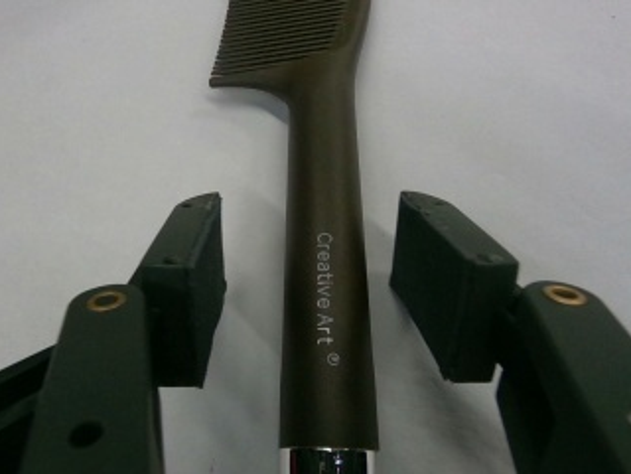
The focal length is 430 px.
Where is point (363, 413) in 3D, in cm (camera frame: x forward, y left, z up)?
(7.8, -0.9, -3.2)

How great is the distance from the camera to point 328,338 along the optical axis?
0.272 ft

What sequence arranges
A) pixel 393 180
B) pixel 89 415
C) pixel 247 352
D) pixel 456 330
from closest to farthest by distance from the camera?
pixel 89 415 < pixel 456 330 < pixel 247 352 < pixel 393 180

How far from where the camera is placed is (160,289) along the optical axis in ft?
0.227

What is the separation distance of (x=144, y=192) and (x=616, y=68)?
0.147m

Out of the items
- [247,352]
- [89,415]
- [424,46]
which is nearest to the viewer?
[89,415]

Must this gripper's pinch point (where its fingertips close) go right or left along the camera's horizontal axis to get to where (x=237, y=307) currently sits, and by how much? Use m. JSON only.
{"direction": "left", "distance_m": 0.019}

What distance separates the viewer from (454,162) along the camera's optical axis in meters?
0.124

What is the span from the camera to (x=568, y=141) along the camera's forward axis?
12.6cm

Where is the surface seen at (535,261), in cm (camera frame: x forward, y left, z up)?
(11.0, -5.4, -0.6)

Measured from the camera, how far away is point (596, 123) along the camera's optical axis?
0.128m

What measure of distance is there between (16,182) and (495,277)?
0.449 feet

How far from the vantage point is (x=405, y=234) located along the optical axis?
3.63 inches

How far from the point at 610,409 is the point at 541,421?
1.3 centimetres

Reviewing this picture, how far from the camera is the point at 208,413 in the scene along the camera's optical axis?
0.095m

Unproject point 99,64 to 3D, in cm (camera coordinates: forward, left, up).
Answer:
(14.8, 7.8, 6.3)

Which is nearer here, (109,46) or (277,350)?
(277,350)

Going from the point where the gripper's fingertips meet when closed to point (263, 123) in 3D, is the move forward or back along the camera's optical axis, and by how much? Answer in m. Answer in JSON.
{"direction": "forward", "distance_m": 0.020}

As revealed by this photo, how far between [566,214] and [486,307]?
58 mm

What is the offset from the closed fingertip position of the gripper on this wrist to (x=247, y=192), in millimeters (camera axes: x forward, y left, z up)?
(9, 19, 19)

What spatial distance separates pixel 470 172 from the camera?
0.400 feet

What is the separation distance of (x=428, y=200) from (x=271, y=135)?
0.058 meters

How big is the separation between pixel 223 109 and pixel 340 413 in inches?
3.93

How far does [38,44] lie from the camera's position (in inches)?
6.09

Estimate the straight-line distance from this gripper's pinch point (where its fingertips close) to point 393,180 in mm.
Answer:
33

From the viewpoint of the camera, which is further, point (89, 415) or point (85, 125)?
point (85, 125)
